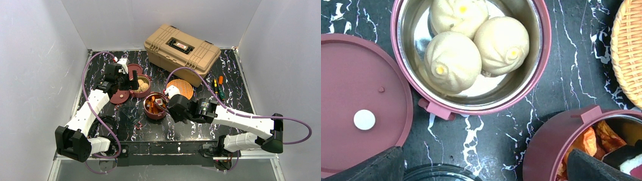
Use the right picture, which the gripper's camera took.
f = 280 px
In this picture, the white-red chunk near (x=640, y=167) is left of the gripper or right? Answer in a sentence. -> The white-red chunk near (x=640, y=167) lies to the gripper's right.
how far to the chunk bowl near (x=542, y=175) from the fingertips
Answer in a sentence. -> Measured from the fingertips, the chunk bowl near (x=542, y=175) is 12.2 centimeters away.
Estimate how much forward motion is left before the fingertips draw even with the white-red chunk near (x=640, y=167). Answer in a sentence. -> The remaining forward travel before the fingers are even with the white-red chunk near (x=640, y=167) is 4.8 centimeters.
